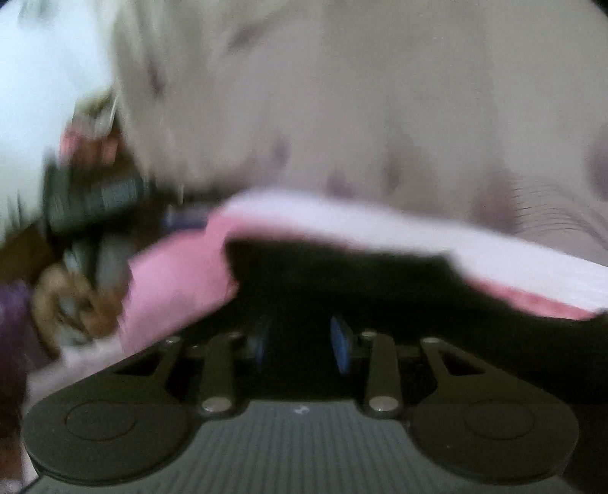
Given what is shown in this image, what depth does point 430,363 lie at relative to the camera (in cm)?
7.1

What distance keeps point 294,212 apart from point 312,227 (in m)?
0.067

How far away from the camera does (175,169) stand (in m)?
0.868

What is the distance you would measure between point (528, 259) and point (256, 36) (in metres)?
0.493

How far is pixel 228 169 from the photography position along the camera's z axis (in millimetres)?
599

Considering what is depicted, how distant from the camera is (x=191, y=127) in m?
0.555

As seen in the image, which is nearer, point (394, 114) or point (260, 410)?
point (260, 410)

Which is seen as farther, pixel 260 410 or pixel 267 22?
pixel 267 22

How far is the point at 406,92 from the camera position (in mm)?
262

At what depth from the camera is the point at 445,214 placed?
321 mm

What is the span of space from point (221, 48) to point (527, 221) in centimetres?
55.4

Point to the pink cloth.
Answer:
(179, 277)

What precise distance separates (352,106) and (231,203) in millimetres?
362

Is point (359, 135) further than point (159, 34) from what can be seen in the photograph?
No

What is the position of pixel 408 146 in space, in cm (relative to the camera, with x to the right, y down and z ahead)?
(12.5, -12.8, 30.4)

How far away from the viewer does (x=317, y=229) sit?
410 millimetres

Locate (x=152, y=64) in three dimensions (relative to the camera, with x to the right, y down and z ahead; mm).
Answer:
(-365, -457, 499)

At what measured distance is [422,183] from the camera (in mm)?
320
